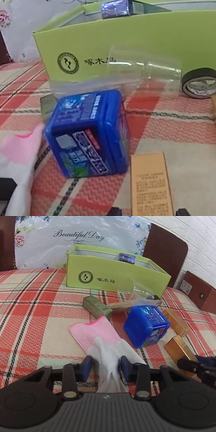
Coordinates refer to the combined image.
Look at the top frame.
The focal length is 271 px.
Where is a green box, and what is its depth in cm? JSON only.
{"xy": [147, 33], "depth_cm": 29.7}
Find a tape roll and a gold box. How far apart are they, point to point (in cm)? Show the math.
Tape roll: pixel (201, 84), depth ~ 28.5 cm
Gold box: pixel (152, 204), depth ~ 13.5 cm
Offset across the image ~ 11.3 cm
Depth offset = 28.5 - 13.5 = 15.0 cm
Distance = sqrt(offset across the image**2 + depth offset**2) = sqrt(11.3**2 + 15.0**2) = 18.8 cm
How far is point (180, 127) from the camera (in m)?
0.26
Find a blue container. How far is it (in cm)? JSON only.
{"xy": [90, 135], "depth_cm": 19.6}
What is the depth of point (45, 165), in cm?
24.5
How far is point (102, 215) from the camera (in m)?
0.19
